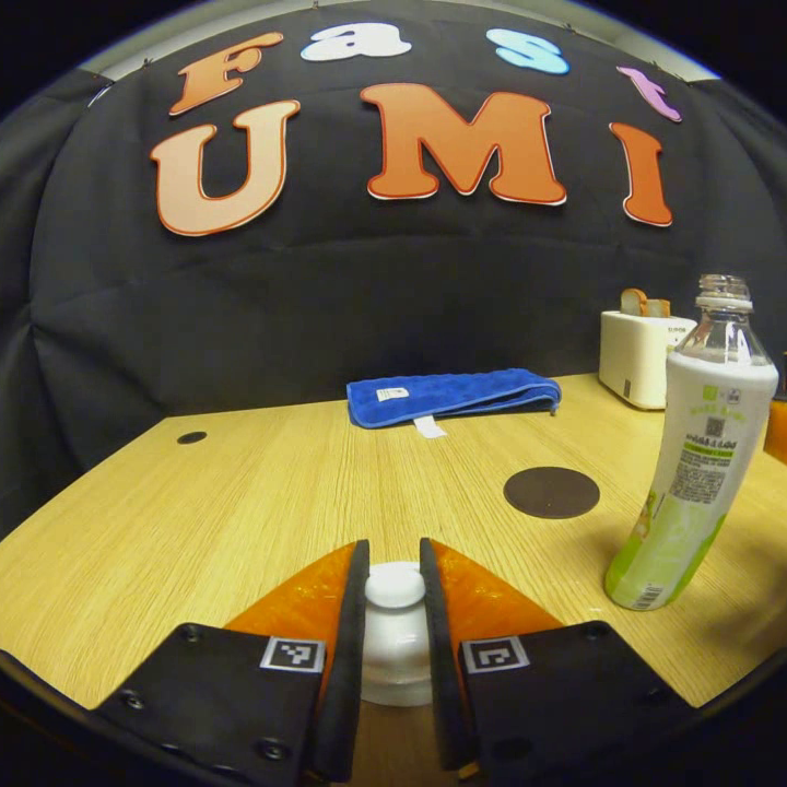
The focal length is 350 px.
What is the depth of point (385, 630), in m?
0.09
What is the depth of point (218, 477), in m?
0.43
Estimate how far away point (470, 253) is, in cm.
56.3
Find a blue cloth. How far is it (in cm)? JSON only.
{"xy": [390, 400], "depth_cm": 62.0}
